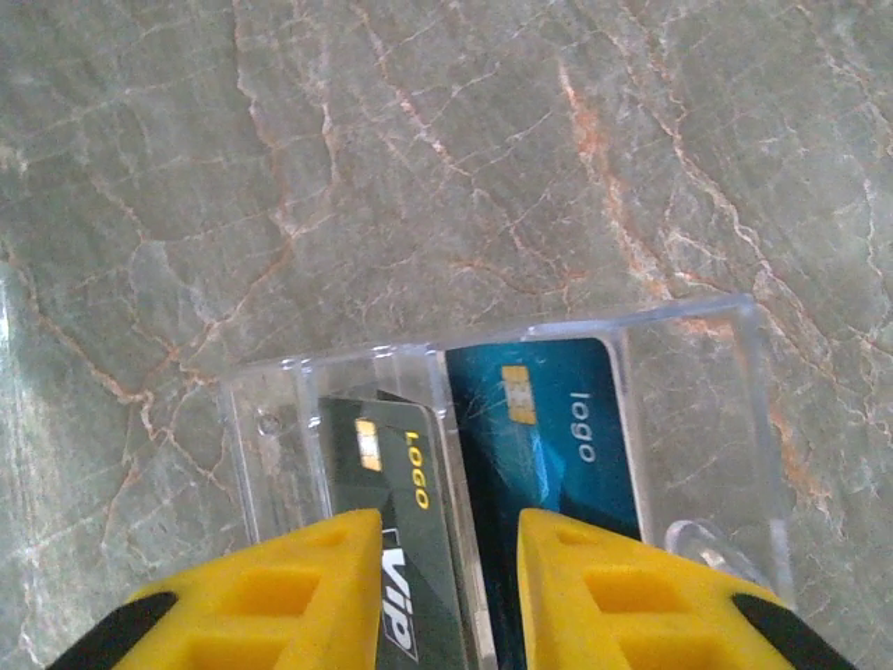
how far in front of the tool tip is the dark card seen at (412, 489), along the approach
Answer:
15mm
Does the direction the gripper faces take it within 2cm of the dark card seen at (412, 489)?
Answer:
yes
